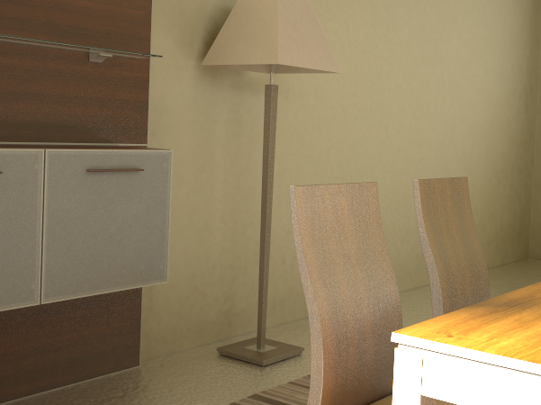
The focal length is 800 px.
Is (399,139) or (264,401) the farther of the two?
(399,139)

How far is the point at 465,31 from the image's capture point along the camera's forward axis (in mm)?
6146

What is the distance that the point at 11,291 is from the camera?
9.56ft

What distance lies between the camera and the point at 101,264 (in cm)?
320

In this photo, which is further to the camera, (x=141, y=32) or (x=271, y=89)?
(x=271, y=89)

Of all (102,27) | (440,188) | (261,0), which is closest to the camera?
(440,188)

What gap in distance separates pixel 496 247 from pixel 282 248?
298 centimetres

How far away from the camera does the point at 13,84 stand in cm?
322

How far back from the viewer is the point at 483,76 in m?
6.45

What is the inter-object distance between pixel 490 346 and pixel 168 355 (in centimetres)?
286

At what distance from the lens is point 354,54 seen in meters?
5.02

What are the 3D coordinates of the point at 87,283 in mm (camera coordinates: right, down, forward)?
(-697, 310, 3159)

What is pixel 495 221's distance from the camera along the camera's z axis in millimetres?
6863

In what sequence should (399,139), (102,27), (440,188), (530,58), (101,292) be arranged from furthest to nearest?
(530,58) → (399,139) → (102,27) → (101,292) → (440,188)

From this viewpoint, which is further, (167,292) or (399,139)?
(399,139)

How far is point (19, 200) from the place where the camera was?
9.51 ft

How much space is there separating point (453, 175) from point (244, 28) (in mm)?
2901

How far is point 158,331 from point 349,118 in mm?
1887

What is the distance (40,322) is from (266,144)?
134cm

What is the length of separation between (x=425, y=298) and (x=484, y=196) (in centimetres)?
150

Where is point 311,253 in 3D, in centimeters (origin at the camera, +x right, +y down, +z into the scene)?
(10, 12, 189)

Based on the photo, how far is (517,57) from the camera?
693cm

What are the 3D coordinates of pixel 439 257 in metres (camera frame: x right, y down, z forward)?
(0.50, 0.16, 2.33)
